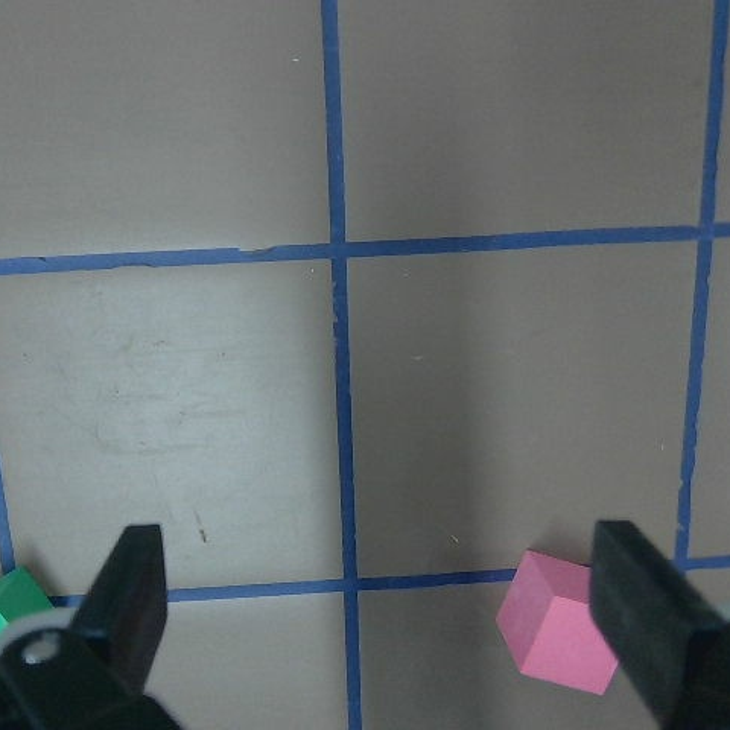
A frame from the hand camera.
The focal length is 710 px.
Query: Give the up/down error between the gripper's forward axis and the green cube at (14, 596), measured in the wrist camera view. I need it in millimeters.
Result: down by 180
Query: Give the up/down error between the gripper's forward axis and the pink cube at (554, 642), measured in the wrist camera view. I need it in millimeters.
Result: down by 200
Query: How much left-right adjustment before the fingers are lined up with the pink cube at (554, 642) (millimeters)?
Result: right by 130
Query: The green cube at (14, 596) sideways from the fingers: how far (millimeters)?
Result: left by 226
Query: Depth of the pink cube at (554, 642) from the viewer (millimeters)? Just the number.
Result: 458
